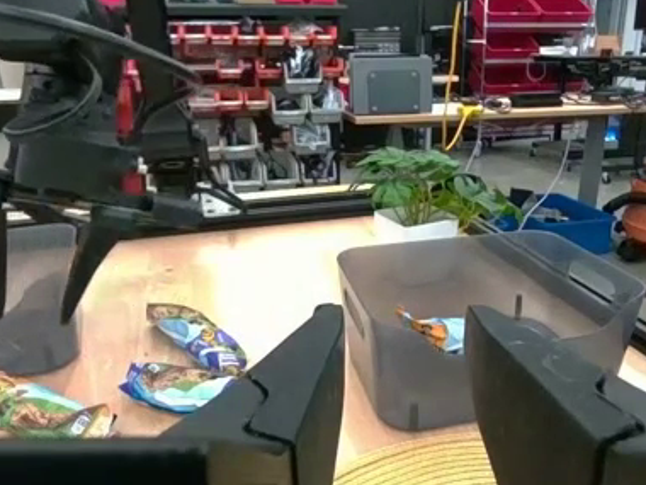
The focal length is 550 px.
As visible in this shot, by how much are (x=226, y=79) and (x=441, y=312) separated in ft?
6.495

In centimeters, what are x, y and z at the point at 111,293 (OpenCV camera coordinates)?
(-21.7, 5.2, 57.5)

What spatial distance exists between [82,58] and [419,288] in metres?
0.301

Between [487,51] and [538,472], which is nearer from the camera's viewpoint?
[538,472]

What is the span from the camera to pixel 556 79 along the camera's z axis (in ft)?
11.490

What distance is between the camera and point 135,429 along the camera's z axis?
1.217ft

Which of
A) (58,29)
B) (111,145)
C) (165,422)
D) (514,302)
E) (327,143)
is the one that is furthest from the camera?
(327,143)

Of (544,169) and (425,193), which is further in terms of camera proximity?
(544,169)

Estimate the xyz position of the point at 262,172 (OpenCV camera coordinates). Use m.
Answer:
(-0.255, -0.299, 2.366)

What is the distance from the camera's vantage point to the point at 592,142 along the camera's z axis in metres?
2.972

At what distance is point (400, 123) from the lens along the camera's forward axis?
7.618 feet

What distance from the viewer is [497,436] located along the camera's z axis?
0.087m

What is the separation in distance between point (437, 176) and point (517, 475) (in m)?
0.474

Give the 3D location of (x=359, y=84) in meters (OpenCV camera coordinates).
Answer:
(0.157, -0.666, 2.289)

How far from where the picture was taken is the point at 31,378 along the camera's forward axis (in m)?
0.433

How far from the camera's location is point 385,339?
0.337 metres

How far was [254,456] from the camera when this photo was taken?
1.73 inches

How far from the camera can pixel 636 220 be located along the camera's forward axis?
2598 millimetres

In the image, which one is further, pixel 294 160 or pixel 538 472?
pixel 294 160

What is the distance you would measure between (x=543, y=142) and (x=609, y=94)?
1535mm

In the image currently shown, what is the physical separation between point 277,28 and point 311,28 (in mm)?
137

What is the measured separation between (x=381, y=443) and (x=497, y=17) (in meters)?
4.529

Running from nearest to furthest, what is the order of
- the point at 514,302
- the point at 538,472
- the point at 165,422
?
the point at 538,472
the point at 165,422
the point at 514,302
